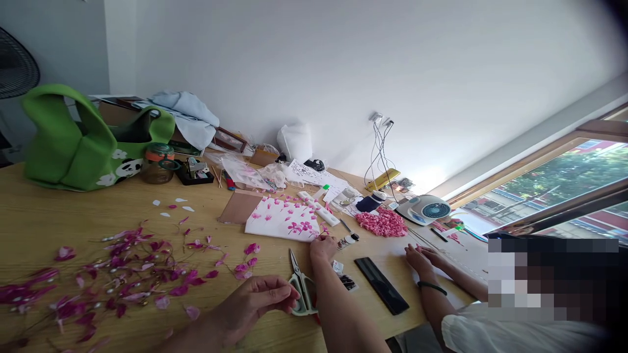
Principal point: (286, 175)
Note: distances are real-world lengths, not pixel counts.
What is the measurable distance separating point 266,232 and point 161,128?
1.624 feet

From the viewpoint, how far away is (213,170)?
26.38 inches

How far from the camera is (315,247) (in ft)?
1.42

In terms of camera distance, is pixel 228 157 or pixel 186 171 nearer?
pixel 186 171

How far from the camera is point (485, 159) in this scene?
241.7 cm

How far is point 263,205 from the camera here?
1.720ft

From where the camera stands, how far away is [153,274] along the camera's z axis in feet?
0.92

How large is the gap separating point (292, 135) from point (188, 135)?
0.71 metres

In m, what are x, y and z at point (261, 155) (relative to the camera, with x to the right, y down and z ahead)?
(-0.149, -0.159, 0.899)

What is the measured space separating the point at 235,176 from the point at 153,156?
0.24m

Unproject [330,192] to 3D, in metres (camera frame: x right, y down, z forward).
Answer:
(0.283, 0.138, 0.986)

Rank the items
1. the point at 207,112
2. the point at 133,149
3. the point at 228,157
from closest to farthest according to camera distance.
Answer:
the point at 133,149, the point at 207,112, the point at 228,157

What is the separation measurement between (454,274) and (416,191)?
187.3 cm

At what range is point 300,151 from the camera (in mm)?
1162

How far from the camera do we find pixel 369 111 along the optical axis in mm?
1339

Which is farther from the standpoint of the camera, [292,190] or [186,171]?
[292,190]

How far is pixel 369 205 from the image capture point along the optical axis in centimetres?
90.2

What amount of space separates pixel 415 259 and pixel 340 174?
1076 mm

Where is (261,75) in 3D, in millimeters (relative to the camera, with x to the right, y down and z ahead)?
(-287, -1534, 1770)

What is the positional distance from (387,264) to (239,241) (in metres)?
0.56

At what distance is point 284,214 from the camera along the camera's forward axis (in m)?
0.52

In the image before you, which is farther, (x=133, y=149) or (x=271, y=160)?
(x=271, y=160)

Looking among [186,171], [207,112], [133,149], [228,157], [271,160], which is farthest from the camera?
[271,160]
